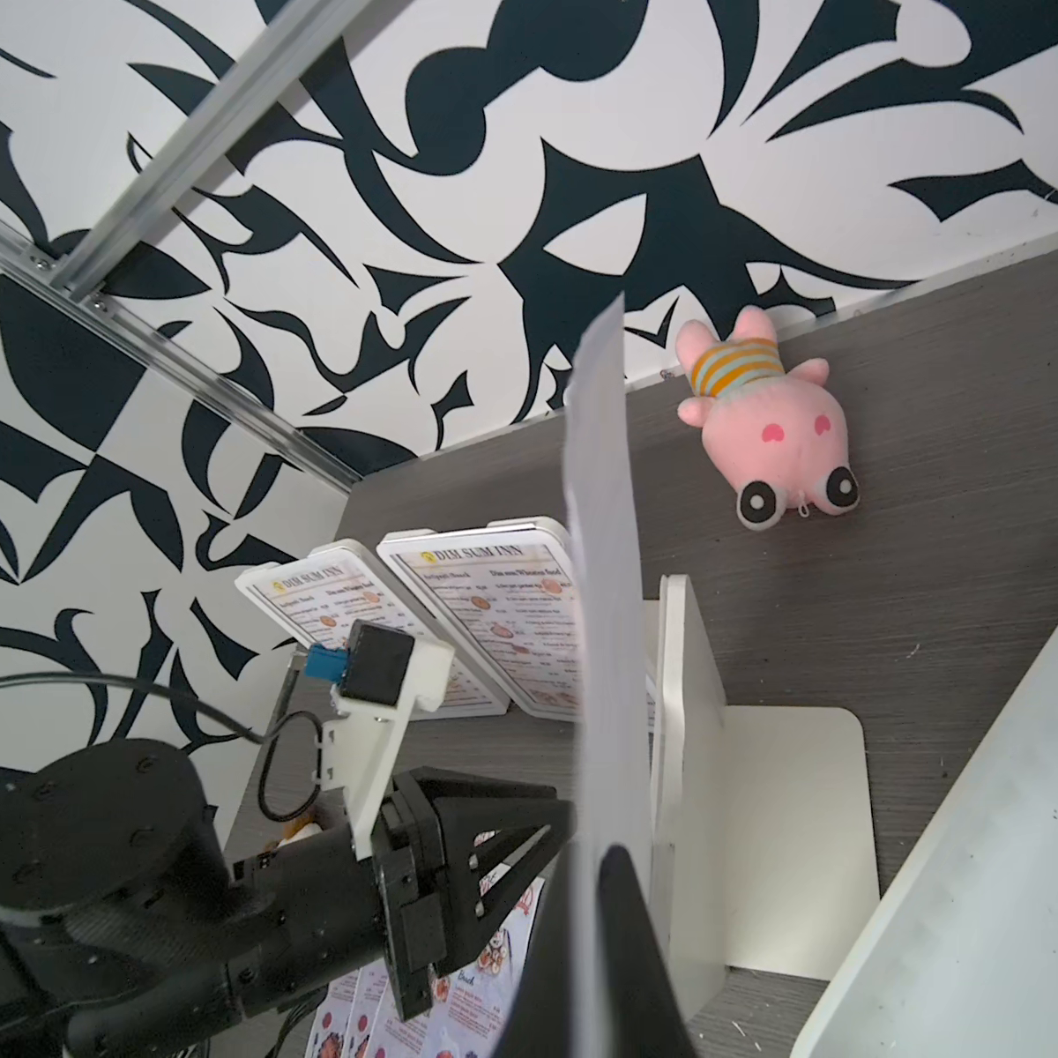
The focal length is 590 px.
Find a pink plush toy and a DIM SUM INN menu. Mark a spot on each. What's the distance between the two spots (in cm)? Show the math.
Pink plush toy: at (766, 416), depth ≈ 44.8 cm
DIM SUM INN menu: at (320, 592), depth ≈ 49.3 cm
Gap in the image plane ≈ 38.2 cm
Depth gap = 49.3 − 44.8 = 4.5 cm
Straight-line distance = √(gap in the image plane² + depth gap²) = √(38.2² + 4.5²) = 38.5 cm
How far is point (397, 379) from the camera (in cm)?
78.5
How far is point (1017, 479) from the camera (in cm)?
41.6
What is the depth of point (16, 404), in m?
0.660
